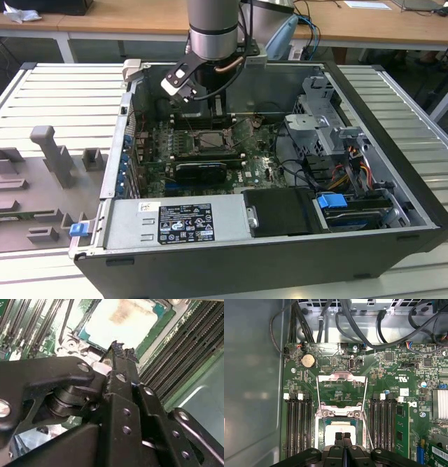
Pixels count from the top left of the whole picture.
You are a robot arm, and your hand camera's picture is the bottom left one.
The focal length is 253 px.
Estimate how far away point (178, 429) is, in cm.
9.9
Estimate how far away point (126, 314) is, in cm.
18.0
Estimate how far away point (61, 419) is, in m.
0.108
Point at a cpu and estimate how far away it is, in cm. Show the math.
Pixel: (121, 317)
Edges: (96, 306), (145, 338)
Apparent size = √((145 - 96)² + (338 - 306)²) = 59 px
Real size ≈ 4.4 cm
Distance from the camera = focal length · real size / apparent size = 253 · 4.4 / 59 = 18.9 cm
